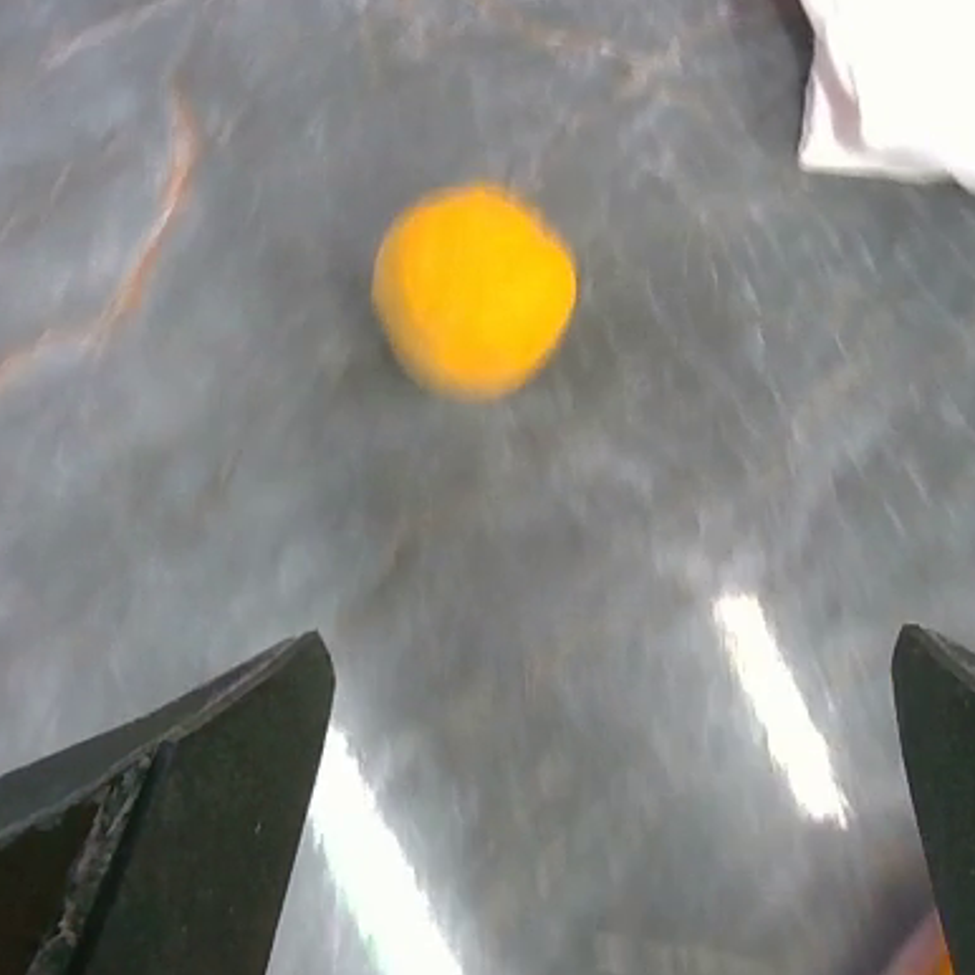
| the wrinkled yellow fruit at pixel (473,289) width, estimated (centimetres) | 5.9 |
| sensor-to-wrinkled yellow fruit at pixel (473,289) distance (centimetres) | 28.0 |
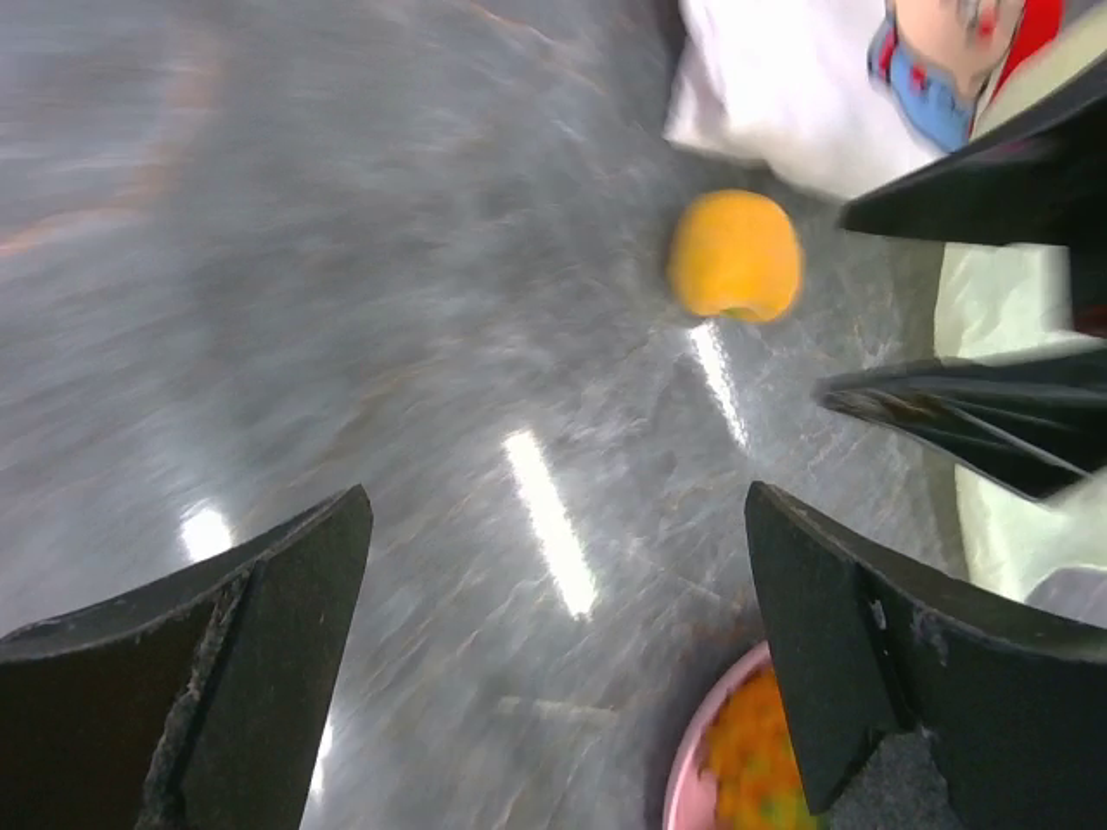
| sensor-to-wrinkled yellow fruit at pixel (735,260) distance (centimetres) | 30.8 |
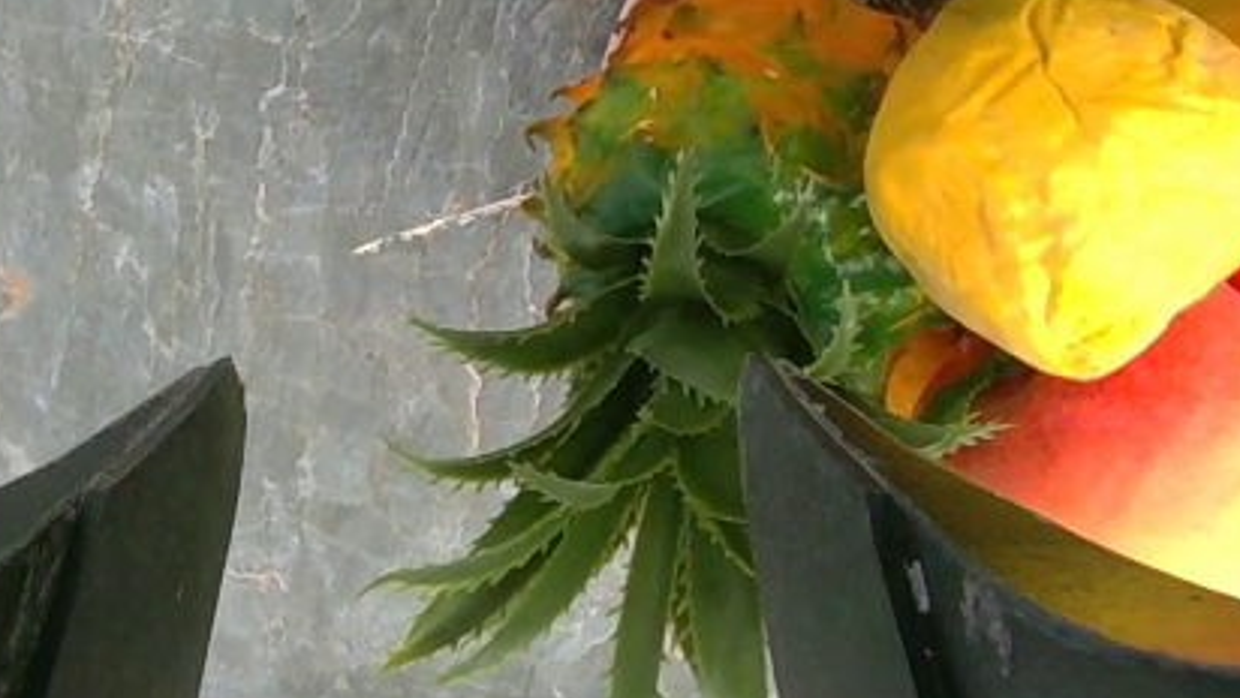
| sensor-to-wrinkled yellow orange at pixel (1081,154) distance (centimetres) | 16.7 |
